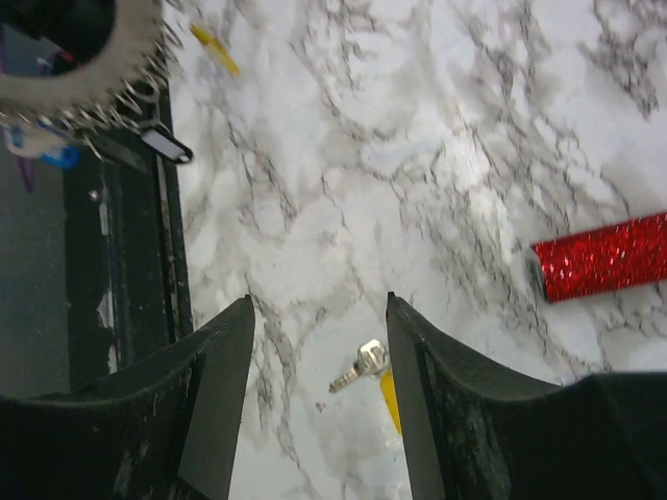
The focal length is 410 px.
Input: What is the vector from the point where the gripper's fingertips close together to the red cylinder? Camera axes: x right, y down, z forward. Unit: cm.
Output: 16.6, -1.8, 7.7
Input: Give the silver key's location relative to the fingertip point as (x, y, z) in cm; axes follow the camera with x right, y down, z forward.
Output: 3.2, 6.3, 15.2
